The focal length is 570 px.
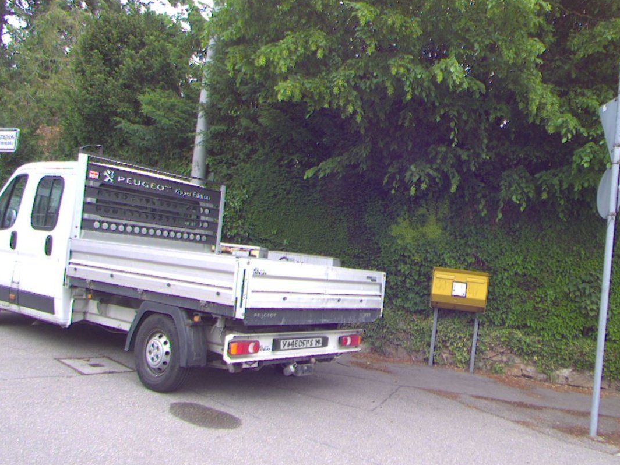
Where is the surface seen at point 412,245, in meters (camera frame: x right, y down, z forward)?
(1.60, 0.18, 8.87)

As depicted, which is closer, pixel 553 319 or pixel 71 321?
pixel 71 321

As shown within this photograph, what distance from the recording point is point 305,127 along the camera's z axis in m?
9.10

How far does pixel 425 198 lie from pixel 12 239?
5.54 m

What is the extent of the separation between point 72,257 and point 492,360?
234 inches

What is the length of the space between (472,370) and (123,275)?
17.2ft

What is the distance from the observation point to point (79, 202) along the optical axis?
6886mm

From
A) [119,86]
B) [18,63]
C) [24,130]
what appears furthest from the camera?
[18,63]

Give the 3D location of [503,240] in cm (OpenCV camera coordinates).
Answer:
(299, 10, 857)

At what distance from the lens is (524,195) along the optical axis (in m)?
7.60

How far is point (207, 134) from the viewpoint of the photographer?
10.2 meters

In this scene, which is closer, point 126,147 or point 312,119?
point 312,119

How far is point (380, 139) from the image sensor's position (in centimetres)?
797

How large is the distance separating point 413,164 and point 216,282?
4.13 m

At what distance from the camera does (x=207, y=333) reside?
5.75m

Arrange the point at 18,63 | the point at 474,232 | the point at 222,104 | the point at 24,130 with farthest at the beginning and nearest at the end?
the point at 18,63
the point at 24,130
the point at 222,104
the point at 474,232

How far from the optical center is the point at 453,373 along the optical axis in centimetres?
836

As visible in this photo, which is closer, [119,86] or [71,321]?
[71,321]

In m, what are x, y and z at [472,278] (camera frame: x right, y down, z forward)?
(2.42, 0.65, 8.31)

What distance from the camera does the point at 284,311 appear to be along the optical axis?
17.4ft

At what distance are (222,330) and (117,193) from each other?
2.73 meters

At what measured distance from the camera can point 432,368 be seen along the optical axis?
8.53 meters

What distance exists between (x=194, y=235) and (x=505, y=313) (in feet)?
15.5
